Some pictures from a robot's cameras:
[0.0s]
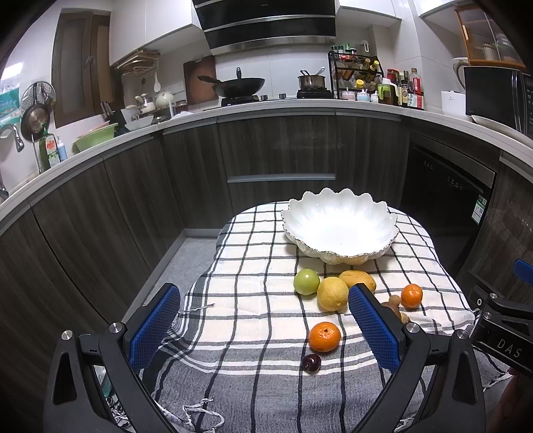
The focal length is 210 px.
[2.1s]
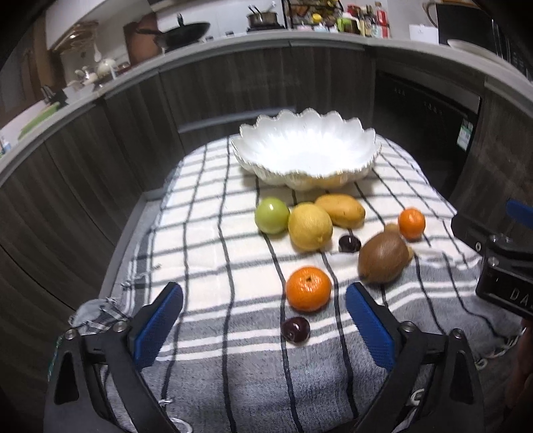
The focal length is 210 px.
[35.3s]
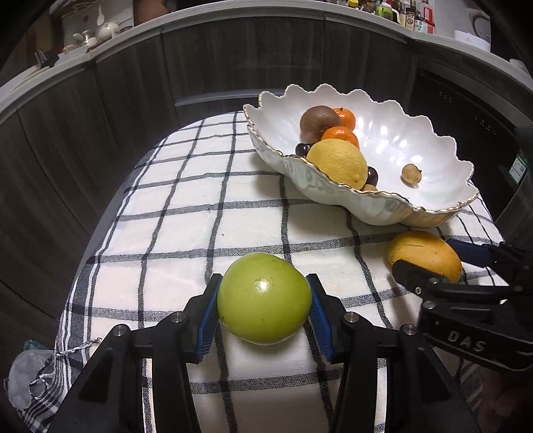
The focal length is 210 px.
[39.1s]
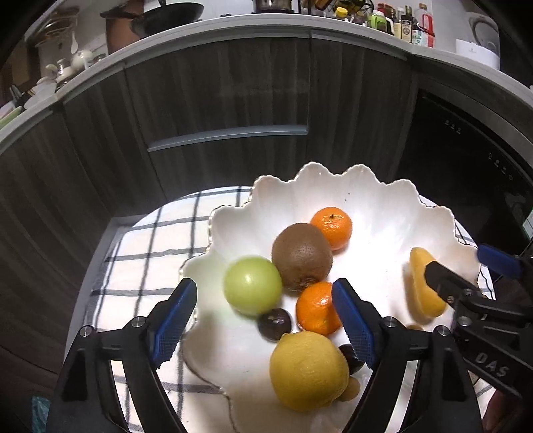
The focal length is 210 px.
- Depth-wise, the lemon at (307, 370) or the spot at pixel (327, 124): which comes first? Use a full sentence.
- In this photo, of the lemon at (307, 370) and the spot at pixel (327, 124), the one closer to the camera is the lemon at (307, 370).
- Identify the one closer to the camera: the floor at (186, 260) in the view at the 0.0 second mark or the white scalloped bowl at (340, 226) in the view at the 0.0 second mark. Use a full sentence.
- Looking at the floor at (186, 260) in the view at the 0.0 second mark and the white scalloped bowl at (340, 226) in the view at the 0.0 second mark, what sits nearer the lens is the white scalloped bowl.
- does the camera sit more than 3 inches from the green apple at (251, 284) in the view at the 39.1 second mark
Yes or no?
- yes
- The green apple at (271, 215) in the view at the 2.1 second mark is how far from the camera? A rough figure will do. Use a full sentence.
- The z-distance from the camera to the green apple at (271, 215) in the view at the 2.1 second mark is 10 inches.
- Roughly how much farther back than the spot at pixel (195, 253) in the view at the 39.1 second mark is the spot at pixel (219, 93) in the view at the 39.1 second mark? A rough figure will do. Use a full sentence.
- The spot at pixel (219, 93) in the view at the 39.1 second mark sits deeper in the scene than the spot at pixel (195, 253) in the view at the 39.1 second mark, by 12 inches.
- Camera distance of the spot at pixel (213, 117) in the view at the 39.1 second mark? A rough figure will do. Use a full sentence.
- The image puts the spot at pixel (213, 117) in the view at the 39.1 second mark at a depth of 23 inches.
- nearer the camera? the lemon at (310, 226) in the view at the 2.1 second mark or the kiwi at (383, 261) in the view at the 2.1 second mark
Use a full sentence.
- Between the lemon at (310, 226) in the view at the 2.1 second mark and the kiwi at (383, 261) in the view at the 2.1 second mark, the one that comes first in depth is the kiwi.
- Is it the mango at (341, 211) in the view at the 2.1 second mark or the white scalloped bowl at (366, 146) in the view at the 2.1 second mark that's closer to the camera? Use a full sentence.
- Depth-wise, of the mango at (341, 211) in the view at the 2.1 second mark and the white scalloped bowl at (366, 146) in the view at the 2.1 second mark, the nearer is the mango.
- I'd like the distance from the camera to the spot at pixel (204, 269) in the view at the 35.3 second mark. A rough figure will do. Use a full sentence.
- From where the picture was taken, the spot at pixel (204, 269) in the view at the 35.3 second mark is about 6 inches away.
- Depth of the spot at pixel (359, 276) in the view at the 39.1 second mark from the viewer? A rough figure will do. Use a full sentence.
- The depth of the spot at pixel (359, 276) in the view at the 39.1 second mark is 8 inches.
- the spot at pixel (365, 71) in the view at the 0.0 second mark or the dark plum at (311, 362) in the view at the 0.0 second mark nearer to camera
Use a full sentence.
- Of the spot at pixel (365, 71) in the view at the 0.0 second mark and the dark plum at (311, 362) in the view at the 0.0 second mark, nearest the camera position is the dark plum at (311, 362) in the view at the 0.0 second mark.
